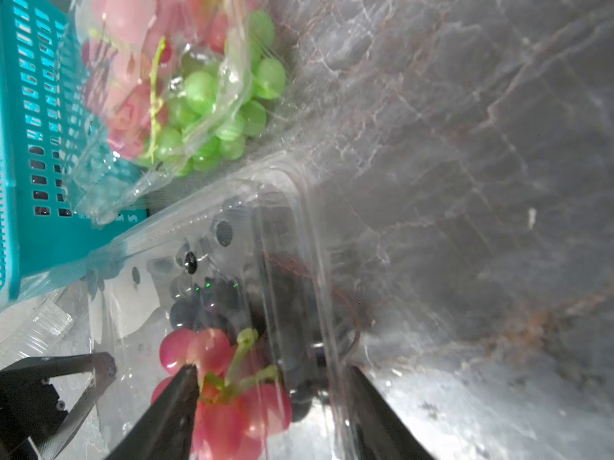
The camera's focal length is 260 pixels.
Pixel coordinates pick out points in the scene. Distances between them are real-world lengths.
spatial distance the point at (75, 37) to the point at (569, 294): 263 millimeters
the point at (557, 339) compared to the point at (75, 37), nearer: the point at (557, 339)
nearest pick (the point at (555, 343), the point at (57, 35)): the point at (555, 343)
